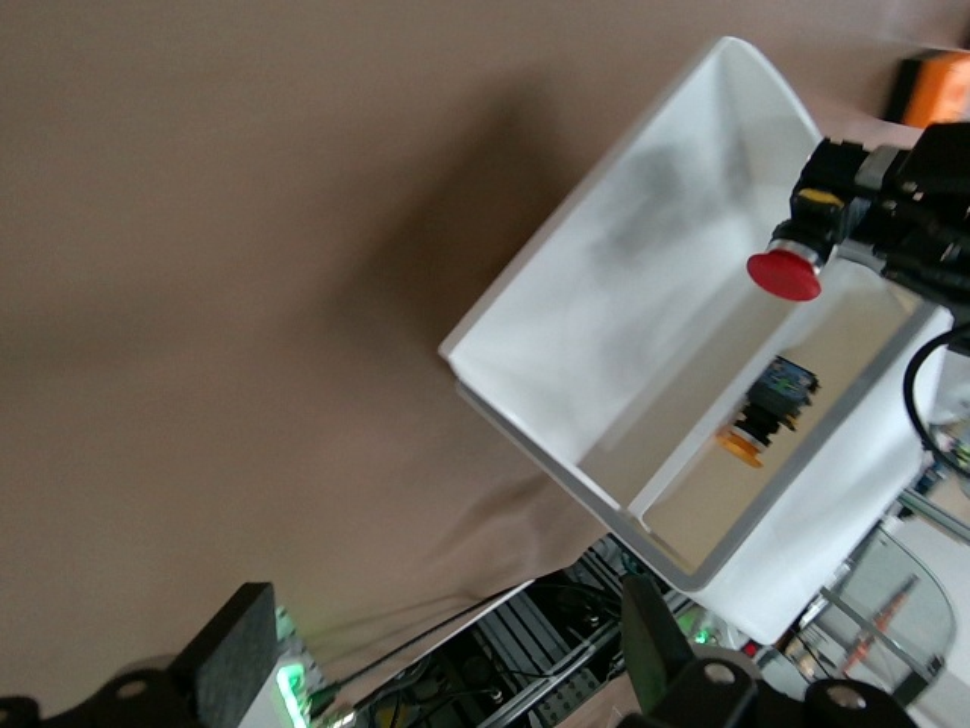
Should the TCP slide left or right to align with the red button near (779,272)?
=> right
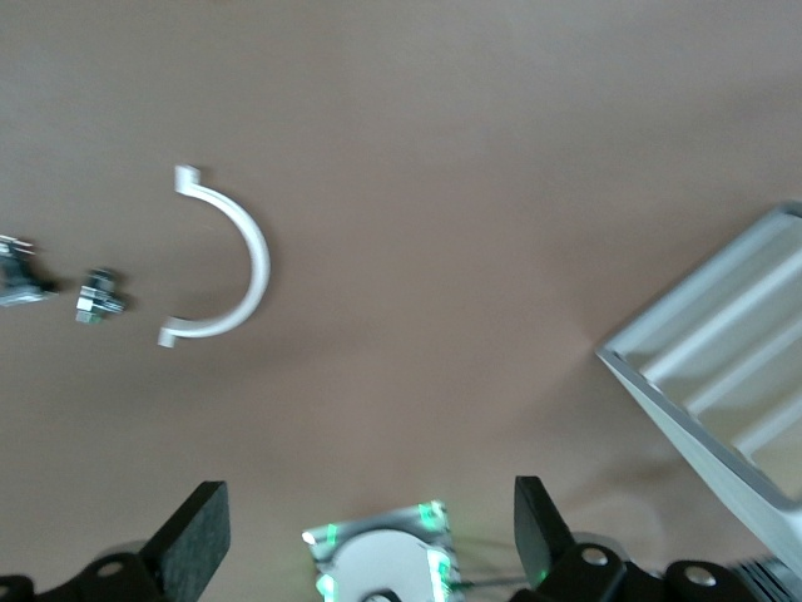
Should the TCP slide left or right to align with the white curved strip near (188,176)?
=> left
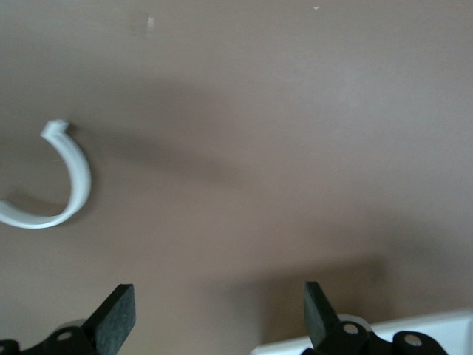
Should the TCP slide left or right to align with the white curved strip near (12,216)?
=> left
